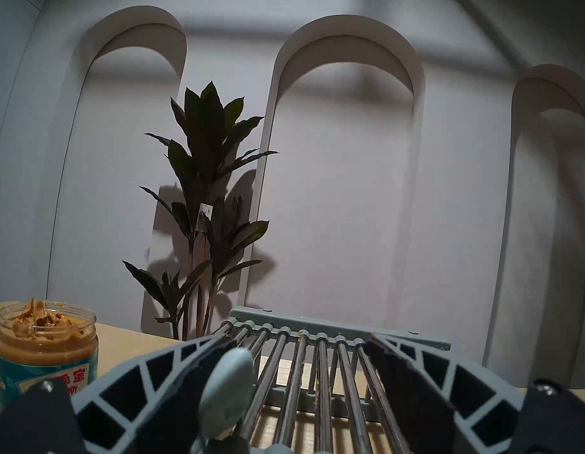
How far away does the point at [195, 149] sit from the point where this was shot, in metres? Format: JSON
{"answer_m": 1.30}

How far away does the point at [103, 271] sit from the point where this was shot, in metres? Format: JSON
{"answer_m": 1.76}

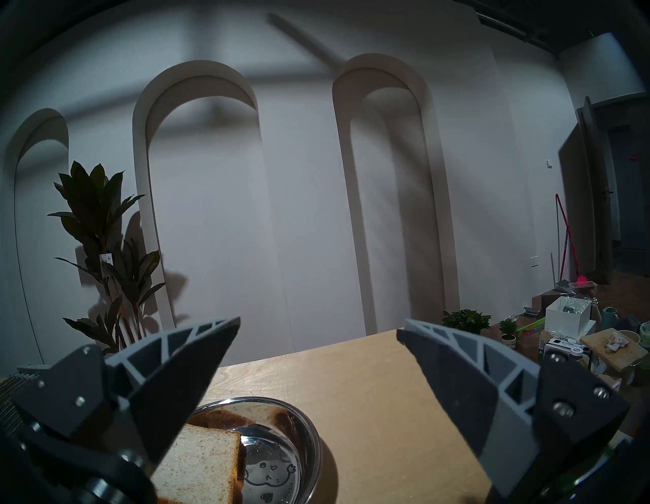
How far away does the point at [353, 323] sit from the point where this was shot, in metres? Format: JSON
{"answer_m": 1.69}

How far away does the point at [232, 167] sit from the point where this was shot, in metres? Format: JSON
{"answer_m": 1.65}

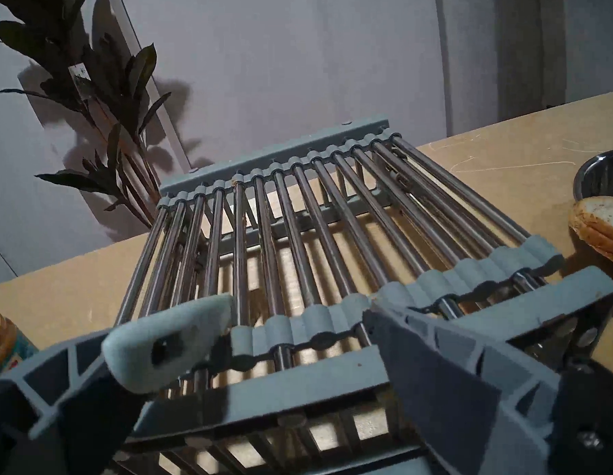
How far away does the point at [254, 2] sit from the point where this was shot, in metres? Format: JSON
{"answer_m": 1.33}

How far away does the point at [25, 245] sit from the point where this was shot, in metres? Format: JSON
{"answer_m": 1.66}

